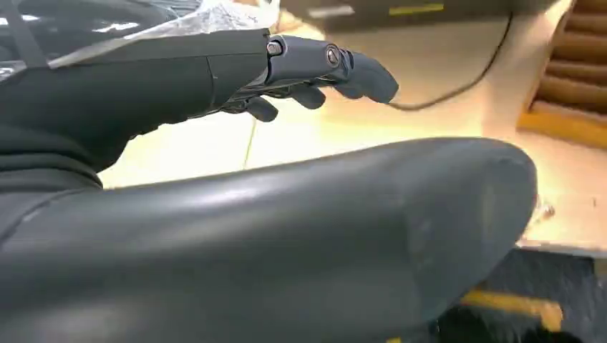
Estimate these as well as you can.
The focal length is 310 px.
**Question:** For this photo, is the point at (557,126) or the point at (397,48) closer to the camera?
**Answer:** the point at (557,126)

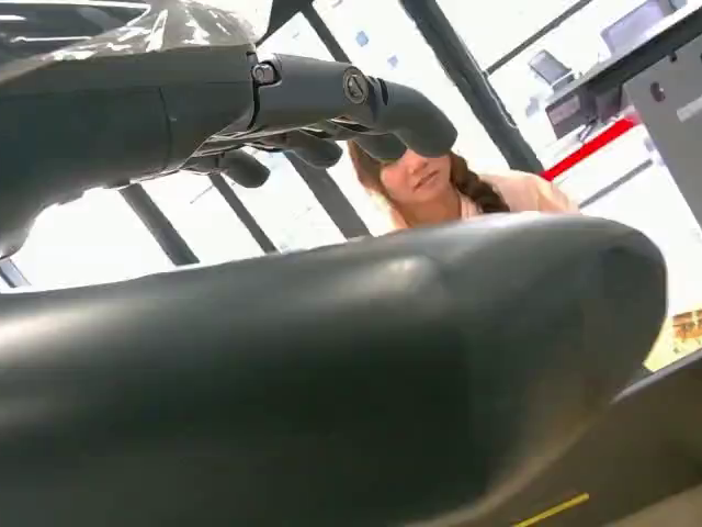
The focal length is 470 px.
**Question:** For this photo, is the point at (695,165) or the point at (606,505) closer to the camera?
**Answer:** the point at (606,505)

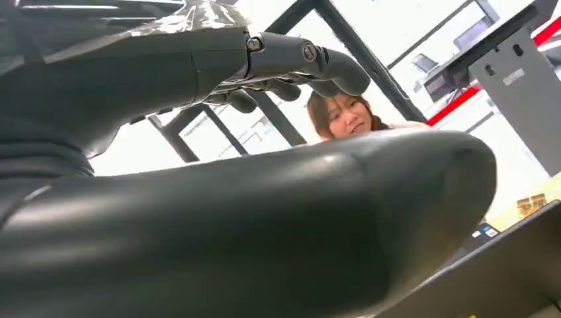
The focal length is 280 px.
**Question:** For this photo, is the point at (512,238) or the point at (520,42) closer to the camera?
**Answer:** the point at (512,238)

